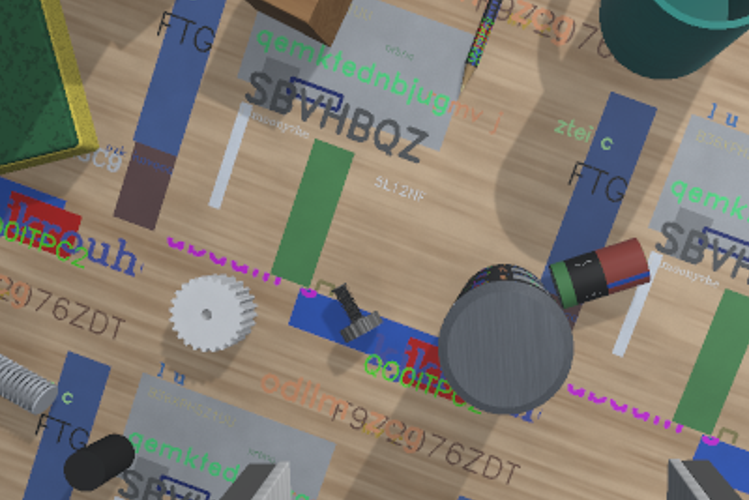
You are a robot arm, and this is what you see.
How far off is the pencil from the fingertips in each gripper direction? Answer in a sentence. Move the gripper 0.3 in to the right, 6.2 in up and 10.7 in forward.
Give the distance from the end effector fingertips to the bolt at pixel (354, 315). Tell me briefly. Roughly 10.5 in.
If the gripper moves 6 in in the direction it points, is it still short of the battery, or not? yes
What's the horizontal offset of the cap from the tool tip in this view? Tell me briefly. 8.3 in to the left, approximately.
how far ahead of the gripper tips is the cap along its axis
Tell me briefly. Roughly 9.5 in ahead of the tips.
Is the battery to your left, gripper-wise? no
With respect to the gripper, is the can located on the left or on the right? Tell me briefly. Looks like right.
